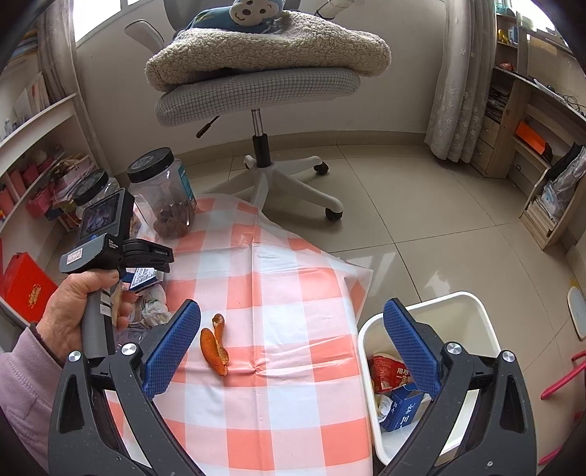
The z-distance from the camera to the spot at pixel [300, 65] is 35.8 cm.
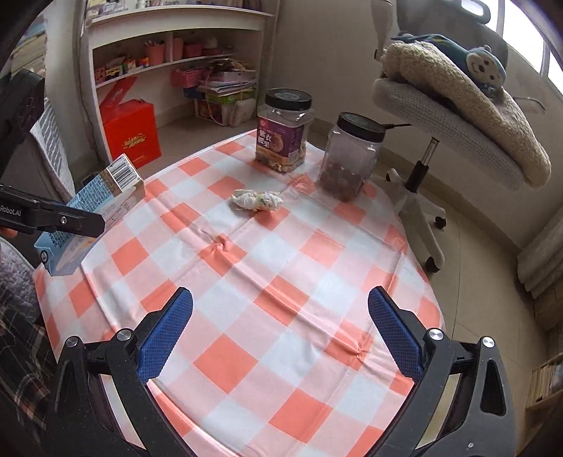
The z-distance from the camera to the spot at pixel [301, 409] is 18.5 cm.
